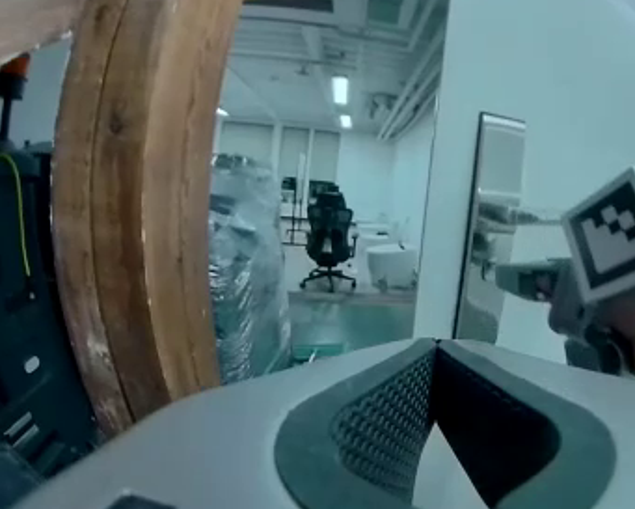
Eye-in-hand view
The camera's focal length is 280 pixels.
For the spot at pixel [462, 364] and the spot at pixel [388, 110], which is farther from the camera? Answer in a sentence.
The spot at pixel [388, 110] is further.
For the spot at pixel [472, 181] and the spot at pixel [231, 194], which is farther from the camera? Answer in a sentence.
The spot at pixel [231, 194] is further.
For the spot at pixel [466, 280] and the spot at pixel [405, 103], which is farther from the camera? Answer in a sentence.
The spot at pixel [405, 103] is further.
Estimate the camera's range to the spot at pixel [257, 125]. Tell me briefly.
Maybe 375.6 centimetres.
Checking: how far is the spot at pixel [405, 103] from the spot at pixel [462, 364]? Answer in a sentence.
I get 346.8 centimetres.
